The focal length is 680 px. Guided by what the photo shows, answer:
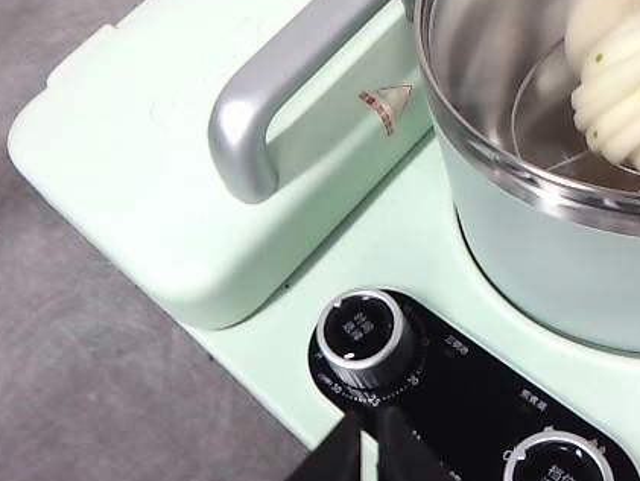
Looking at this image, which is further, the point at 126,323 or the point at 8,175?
the point at 8,175

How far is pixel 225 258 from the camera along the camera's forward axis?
27.0cm

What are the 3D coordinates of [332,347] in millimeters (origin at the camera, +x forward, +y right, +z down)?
(248, 4, 39)

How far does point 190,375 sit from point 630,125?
0.774 feet

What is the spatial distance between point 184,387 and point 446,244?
155mm

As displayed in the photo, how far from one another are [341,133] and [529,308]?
103 millimetres

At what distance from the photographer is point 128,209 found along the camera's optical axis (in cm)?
29.8

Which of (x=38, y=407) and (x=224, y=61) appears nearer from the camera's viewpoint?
(x=224, y=61)

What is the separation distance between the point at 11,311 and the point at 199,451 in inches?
6.18

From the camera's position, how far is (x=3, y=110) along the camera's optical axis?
1.683 feet

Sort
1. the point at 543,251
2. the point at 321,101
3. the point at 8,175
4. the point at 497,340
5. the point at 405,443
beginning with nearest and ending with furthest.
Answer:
the point at 405,443 < the point at 543,251 < the point at 497,340 < the point at 321,101 < the point at 8,175

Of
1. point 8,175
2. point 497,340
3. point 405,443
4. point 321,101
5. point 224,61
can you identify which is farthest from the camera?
point 8,175

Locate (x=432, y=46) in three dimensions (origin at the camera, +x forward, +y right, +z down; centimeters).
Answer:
(22.2, 3.6, -6.2)

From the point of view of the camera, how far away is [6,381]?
38.2cm

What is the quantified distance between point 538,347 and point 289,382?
0.316ft

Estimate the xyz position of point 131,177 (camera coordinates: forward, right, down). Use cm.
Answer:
(30.6, -8.1, -2.7)

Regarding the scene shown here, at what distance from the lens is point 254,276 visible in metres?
0.28

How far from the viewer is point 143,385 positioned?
1.160 ft

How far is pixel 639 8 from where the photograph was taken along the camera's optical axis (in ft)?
0.70

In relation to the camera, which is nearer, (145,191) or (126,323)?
(145,191)

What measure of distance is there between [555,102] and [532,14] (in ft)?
0.11

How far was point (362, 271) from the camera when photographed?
28.5cm

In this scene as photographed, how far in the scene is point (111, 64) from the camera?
13.81 inches
